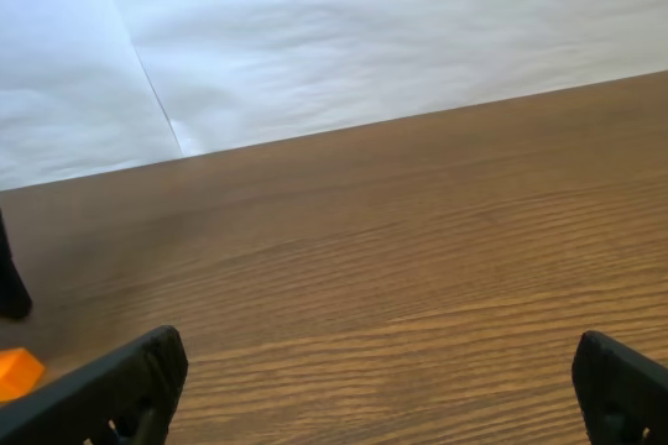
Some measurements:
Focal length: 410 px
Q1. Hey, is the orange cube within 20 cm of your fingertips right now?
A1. no

